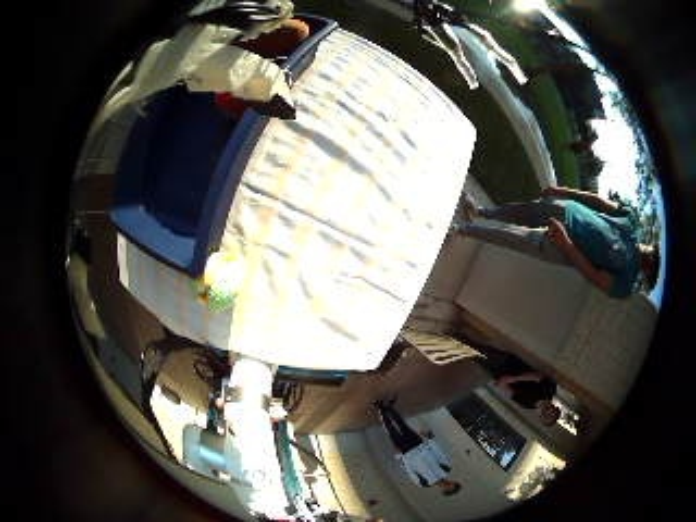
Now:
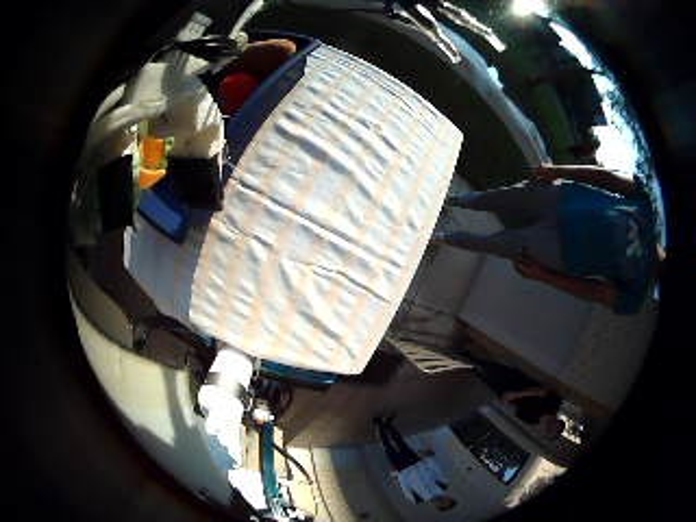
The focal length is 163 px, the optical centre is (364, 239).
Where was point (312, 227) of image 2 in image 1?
[330, 232]
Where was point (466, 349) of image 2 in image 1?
[463, 332]
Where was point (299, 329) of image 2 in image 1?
[319, 334]
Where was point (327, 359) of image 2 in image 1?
[345, 360]
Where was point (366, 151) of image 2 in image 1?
[386, 148]
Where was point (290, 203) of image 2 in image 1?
[306, 207]
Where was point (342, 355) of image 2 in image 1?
[360, 355]
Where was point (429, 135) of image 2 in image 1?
[446, 130]
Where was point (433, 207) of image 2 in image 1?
[450, 206]
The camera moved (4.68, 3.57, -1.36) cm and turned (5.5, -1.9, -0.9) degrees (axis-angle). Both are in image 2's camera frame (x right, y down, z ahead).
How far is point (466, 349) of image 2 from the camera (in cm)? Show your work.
In image 1: (463, 332)
Lens distortion: too large to triangulate
Depth by eye ≈ 150.3 cm
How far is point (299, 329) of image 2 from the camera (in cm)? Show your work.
In image 1: (319, 334)
Lens distortion: too large to triangulate
Depth by eye ≈ 28.8 cm
